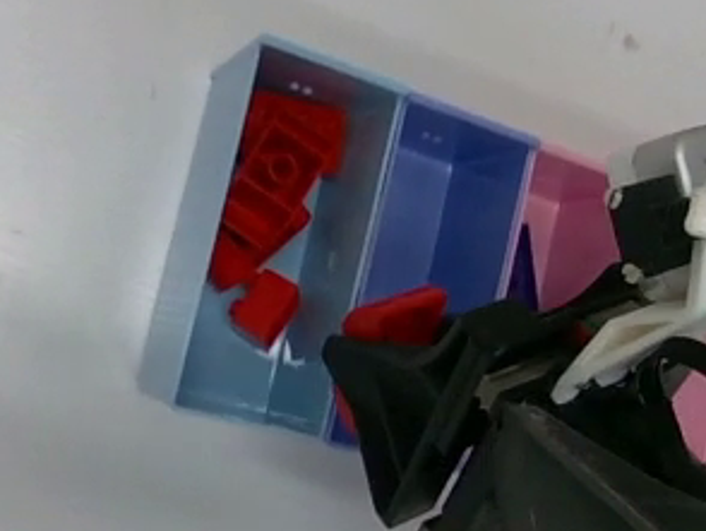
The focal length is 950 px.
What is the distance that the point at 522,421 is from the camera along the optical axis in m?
0.138

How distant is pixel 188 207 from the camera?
17.79 inches

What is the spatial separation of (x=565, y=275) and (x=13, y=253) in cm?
29.9

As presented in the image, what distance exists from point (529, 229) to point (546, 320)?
0.288 m

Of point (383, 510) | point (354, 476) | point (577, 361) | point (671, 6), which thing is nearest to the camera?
point (577, 361)

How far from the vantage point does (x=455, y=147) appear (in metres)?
0.503

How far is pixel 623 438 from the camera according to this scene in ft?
0.893

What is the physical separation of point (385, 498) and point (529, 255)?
0.245 m

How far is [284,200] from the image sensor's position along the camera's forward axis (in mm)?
441

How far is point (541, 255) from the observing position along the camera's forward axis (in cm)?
55.9

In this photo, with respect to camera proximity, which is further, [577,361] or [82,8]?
[82,8]

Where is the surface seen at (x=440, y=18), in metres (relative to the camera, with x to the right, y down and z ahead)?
(0.047, -0.136, 0.535)

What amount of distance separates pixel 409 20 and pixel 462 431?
30.4 cm

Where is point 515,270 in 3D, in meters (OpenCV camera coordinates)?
(0.089, 0.003, 0.537)

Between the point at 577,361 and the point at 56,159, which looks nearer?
the point at 577,361

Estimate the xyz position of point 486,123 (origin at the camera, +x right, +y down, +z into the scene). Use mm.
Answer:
(62, -66, 459)

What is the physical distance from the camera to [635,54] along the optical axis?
1.945 feet

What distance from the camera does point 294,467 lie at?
49.4 cm

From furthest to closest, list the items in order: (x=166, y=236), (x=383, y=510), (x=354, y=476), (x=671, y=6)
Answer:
(x=671, y=6), (x=354, y=476), (x=166, y=236), (x=383, y=510)

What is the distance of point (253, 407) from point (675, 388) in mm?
235

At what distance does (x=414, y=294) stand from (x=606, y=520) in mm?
277

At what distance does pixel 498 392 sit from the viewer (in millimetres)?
263
